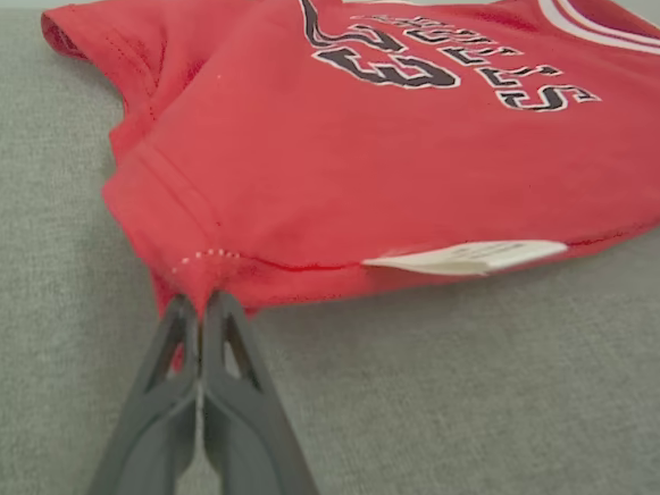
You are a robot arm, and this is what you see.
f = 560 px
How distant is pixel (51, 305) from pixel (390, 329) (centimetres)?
About 10.2 cm.

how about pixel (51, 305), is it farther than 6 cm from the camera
yep

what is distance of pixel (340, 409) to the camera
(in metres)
0.156 m.

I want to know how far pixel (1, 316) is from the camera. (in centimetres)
14.0 cm, roughly.

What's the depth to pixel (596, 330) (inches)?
It's 8.3 in away.

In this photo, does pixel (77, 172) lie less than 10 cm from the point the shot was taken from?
nope

